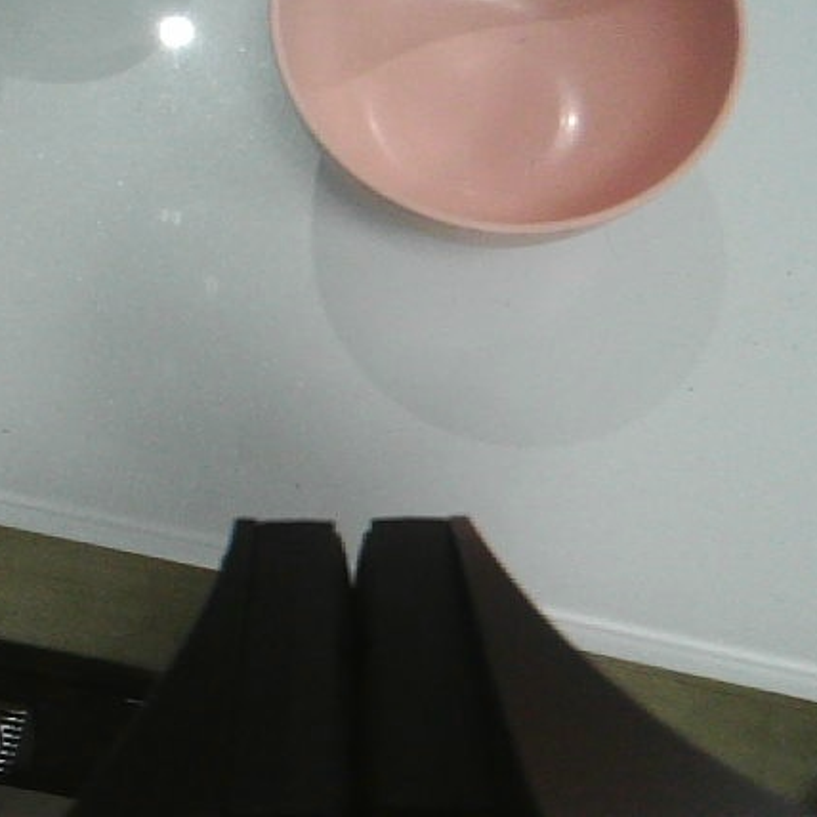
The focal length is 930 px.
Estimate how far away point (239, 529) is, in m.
0.103
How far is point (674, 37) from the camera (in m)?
0.282
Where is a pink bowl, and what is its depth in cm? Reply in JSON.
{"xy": [514, 63], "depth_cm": 30.1}
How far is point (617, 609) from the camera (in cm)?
27.3
